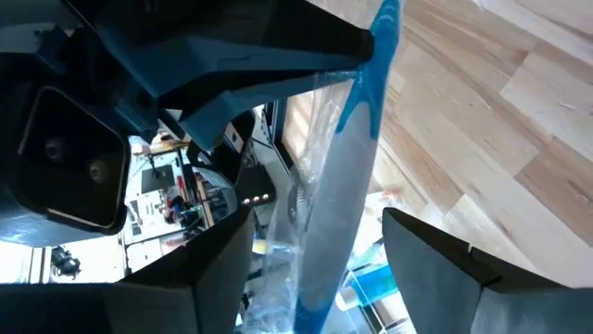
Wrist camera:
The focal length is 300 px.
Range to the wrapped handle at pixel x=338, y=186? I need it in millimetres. 96 millimetres.
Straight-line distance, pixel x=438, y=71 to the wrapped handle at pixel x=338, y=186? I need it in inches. 9.1 inches.
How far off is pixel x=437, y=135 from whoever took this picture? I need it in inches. 11.4 inches.
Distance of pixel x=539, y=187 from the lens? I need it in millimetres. 215 millimetres.
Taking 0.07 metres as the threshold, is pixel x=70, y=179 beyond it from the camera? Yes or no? Yes.
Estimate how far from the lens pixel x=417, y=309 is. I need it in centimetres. 8.5 centimetres.
